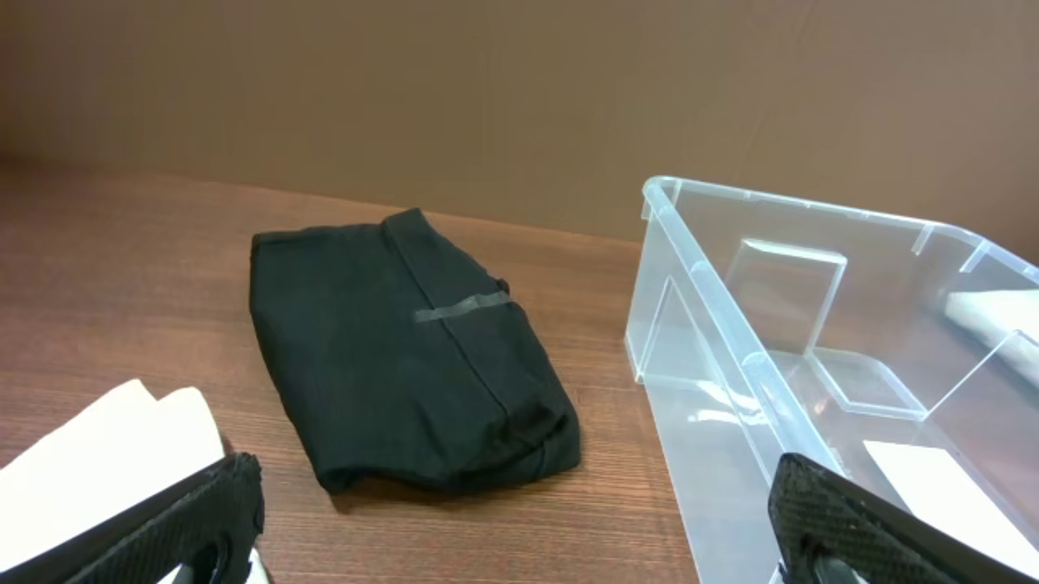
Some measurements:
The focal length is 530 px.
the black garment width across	16.5 centimetres
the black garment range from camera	29.3 centimetres
